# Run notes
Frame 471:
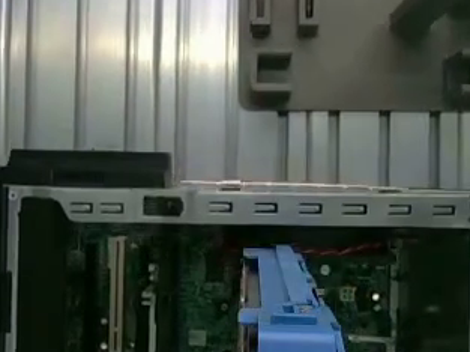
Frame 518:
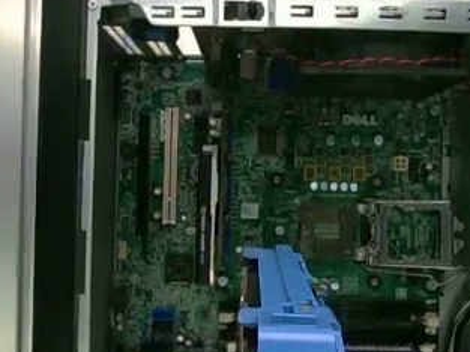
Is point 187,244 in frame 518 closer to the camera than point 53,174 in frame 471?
no
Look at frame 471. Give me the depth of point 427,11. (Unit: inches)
15.6 inches
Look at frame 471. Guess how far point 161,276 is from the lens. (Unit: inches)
17.2 inches
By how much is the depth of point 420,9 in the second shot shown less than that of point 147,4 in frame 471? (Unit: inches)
7.1 inches
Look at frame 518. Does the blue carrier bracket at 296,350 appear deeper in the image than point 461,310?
no
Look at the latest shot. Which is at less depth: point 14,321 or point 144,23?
point 144,23
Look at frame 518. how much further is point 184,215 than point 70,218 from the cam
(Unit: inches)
6.0 inches
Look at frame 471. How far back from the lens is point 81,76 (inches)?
18.7 inches
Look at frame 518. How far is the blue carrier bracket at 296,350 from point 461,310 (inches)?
13.7 inches
